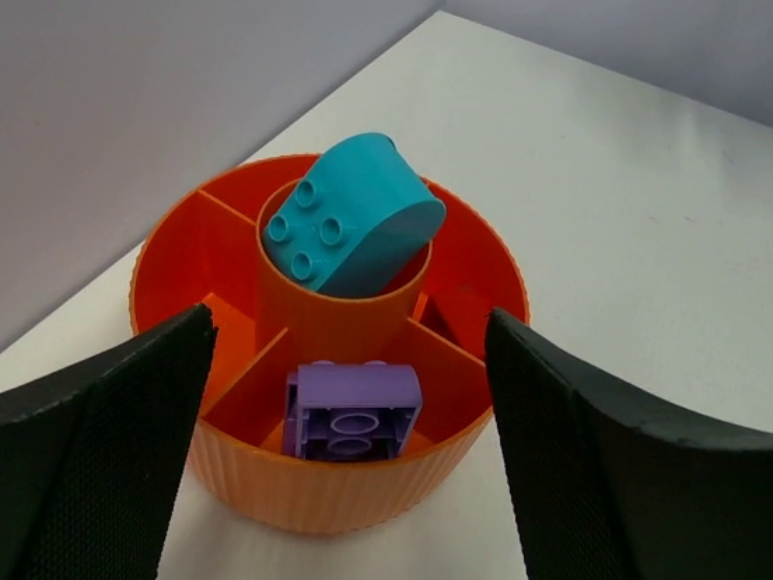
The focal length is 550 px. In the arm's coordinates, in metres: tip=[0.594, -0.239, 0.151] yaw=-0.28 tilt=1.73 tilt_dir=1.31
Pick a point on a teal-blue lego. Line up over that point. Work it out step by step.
Teal-blue lego: pixel (361, 213)
Spot straight below the gripper: (311, 515)
Gap right in the picture ≈ 0.002 m
Gap up in the picture ≈ 0.030 m
Picture right, in the arm's axes = (cos(yaw), sin(yaw)) = (cos(-0.28), sin(-0.28)) = (0.961, -0.276)
Picture up, in the arm's axes = (-sin(yaw), cos(yaw)) = (0.276, 0.961)
Move = gap right × picture right + gap up × picture up = 0.002 × (0.961, -0.276) + 0.030 × (0.276, 0.961) = (0.010, 0.028) m
Target = tip + move = (0.594, -0.239) + (0.010, 0.028) = (0.604, -0.211) m
Distance to move = √(0.010² + 0.028²) = 0.030 m
Lined up to begin with (within 0.02 m)? 0.030 ≥ 0.02, so no
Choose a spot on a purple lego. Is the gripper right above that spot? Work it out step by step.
Purple lego: pixel (349, 412)
Spot straight below the gripper: (311, 515)
Gap right in the picture ≈ 0.003 m
Gap up in the picture ≈ -0.019 m (measured in the arm's xy plane; from this camera angle, the point appears above the landing spot)
Picture right, in the arm's axes = (cos(yaw), sin(yaw)) = (cos(-0.28), sin(-0.28)) = (0.961, -0.276)
Picture up, in the arm's axes = (-sin(yaw), cos(yaw)) = (0.276, 0.961)
Move = gap right × picture right + gap up × picture up = 0.003 × (0.961, -0.276) + (-0.019) × (0.276, 0.961) = (-0.002, -0.019) m
Target = tip + move = (0.594, -0.239) + (-0.002, -0.019) = (0.592, -0.258) m
Distance to move = √((-0.002)² + (-0.019)²) = 0.019 m
Lined up (within 0.02 m)? 0.019 < 0.02, so yes
